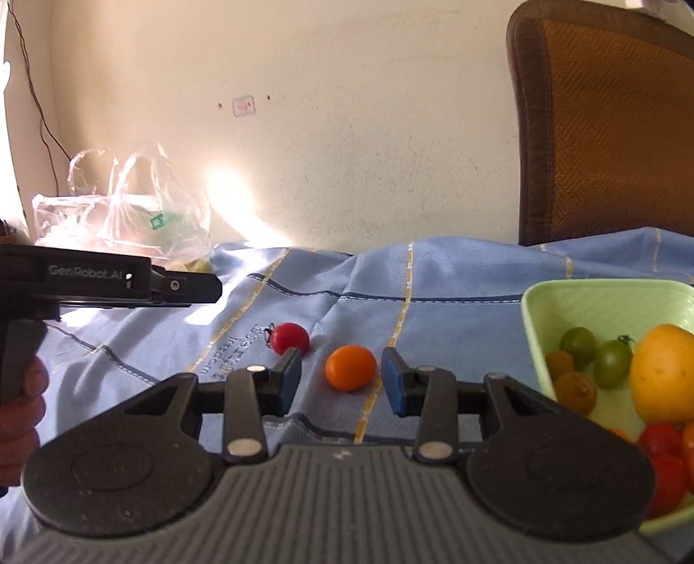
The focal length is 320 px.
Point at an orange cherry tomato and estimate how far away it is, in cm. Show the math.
Location: (350, 367)
Edges: (326, 379), (373, 356)
Apparent size = √((373 − 326)² + (379 − 356)²) = 52 px
Real size ≈ 3.2 cm
Depth = focal length × real size / apparent size = 320 × 3.2 / 52 = 19.7 cm
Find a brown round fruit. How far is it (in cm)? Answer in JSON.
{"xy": [574, 390], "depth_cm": 12.6}
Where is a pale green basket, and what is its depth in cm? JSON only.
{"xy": [613, 308], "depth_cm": 16.4}
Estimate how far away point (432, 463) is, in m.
0.053
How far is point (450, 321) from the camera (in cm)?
25.1
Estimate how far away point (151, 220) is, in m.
0.307
